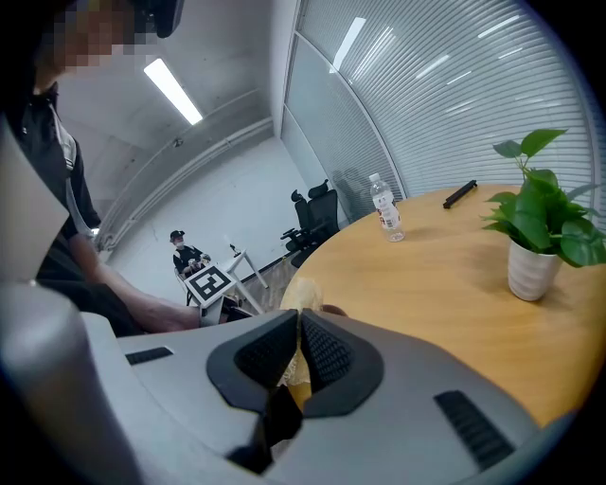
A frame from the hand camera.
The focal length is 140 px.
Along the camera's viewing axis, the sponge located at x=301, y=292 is 12.2 cm out.
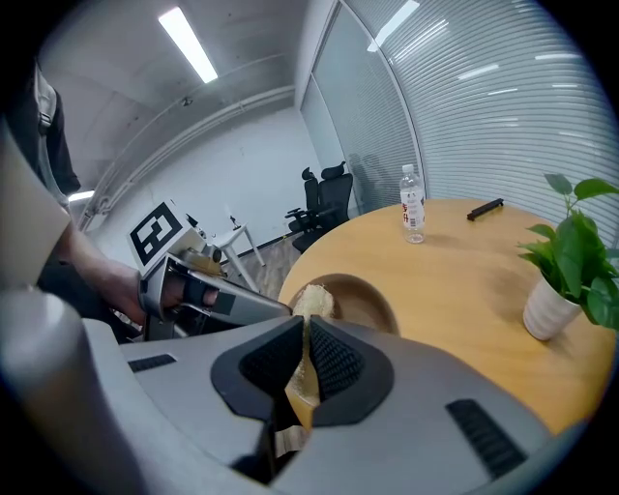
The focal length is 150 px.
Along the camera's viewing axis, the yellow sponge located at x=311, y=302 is 11.5 cm out.
